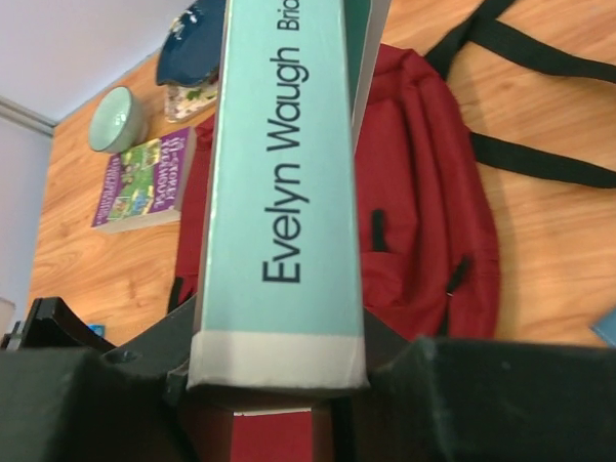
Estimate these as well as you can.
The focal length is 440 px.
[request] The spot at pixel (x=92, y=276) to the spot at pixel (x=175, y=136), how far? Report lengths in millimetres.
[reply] Roughly 267 millimeters.
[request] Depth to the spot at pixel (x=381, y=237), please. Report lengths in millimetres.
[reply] Roughly 389 millimeters.
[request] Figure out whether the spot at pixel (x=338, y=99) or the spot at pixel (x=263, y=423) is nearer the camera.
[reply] The spot at pixel (x=338, y=99).
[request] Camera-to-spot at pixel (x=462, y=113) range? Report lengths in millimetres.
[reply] Roughly 411 millimeters.
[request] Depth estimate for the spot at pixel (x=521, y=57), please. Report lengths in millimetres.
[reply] Roughly 392 millimeters.
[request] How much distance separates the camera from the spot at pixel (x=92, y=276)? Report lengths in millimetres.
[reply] Roughly 677 millimeters.
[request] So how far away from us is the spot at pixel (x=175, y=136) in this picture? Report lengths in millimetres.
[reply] Roughly 611 millimeters.
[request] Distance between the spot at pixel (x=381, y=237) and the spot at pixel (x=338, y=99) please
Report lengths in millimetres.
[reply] Roughly 310 millimeters.
